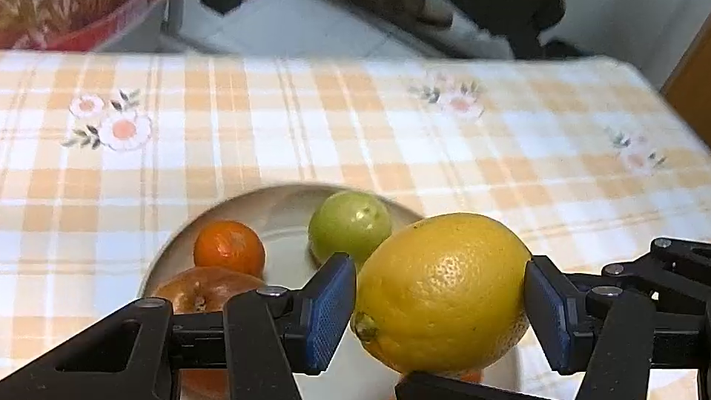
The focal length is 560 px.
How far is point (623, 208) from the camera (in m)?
0.44
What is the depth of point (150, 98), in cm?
36.2
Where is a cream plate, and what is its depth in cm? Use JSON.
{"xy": [356, 381], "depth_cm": 26.3}
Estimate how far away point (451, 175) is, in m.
0.40
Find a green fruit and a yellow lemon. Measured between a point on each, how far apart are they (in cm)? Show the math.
Green fruit: pixel (351, 221), depth ≈ 28.7 cm
Yellow lemon: pixel (438, 305), depth ≈ 14.1 cm
Gap in the image plane ≈ 4.5 cm
Depth gap = 28.7 - 14.1 = 14.6 cm
Total distance = √(gap in the image plane² + depth gap²) = √(4.5² + 14.6²) = 15.3 cm
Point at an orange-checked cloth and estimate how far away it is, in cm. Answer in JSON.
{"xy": [22, 188], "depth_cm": 27.0}
